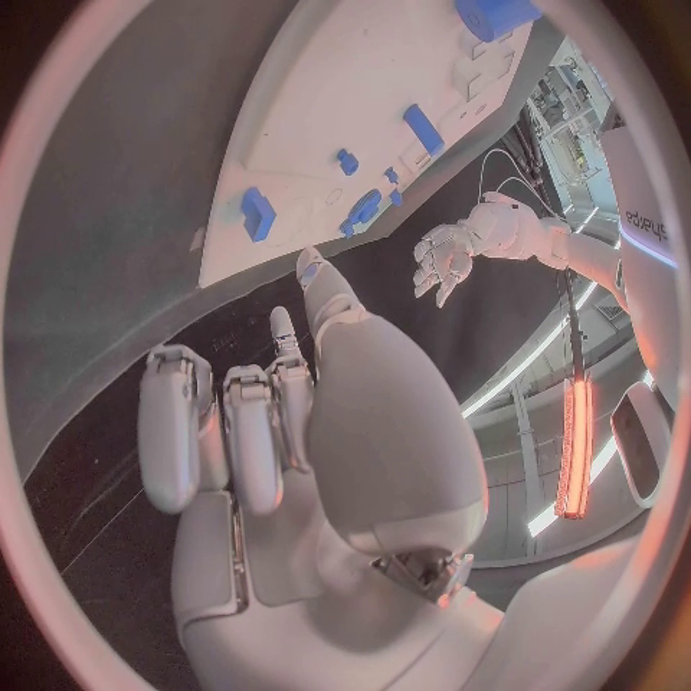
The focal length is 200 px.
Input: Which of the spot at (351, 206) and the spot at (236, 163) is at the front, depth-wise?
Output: the spot at (236, 163)
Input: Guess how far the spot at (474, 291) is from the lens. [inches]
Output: ~39.8 inches
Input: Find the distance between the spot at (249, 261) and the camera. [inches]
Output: ~7.8 inches
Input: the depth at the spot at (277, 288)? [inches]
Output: ~31.6 inches
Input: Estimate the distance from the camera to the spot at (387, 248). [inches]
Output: ~40.3 inches
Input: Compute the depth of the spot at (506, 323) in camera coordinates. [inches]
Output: ~40.1 inches
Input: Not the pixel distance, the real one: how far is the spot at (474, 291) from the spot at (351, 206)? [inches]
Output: ~43.6 inches
